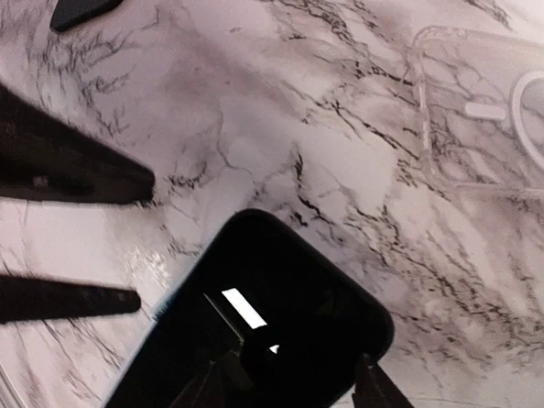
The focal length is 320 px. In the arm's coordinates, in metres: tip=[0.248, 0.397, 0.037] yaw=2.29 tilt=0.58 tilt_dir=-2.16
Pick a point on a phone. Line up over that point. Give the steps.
Phone: pixel (263, 300)
Going straight down, the gripper lands at: (292, 370)
Gap right in the image ≈ -0.010 m
Gap up in the image ≈ 0.025 m
Image right, in the arm's axes = (cos(yaw), sin(yaw)) = (cos(2.29), sin(2.29)) = (-0.659, 0.752)
Image up, in the arm's axes = (-sin(yaw), cos(yaw)) = (-0.752, -0.659)
Move = gap right × image right + gap up × image up = -0.010 × (-0.659, 0.752) + 0.025 × (-0.752, -0.659) = (-0.012, -0.024) m
Goal = tip + move = (0.248, 0.397) + (-0.012, -0.024) = (0.236, 0.373) m
Length of the move = √((-0.012)² + (-0.024)²) = 0.027 m
Lined up already (within 0.02 m)? 0.027 ≥ 0.02, so no
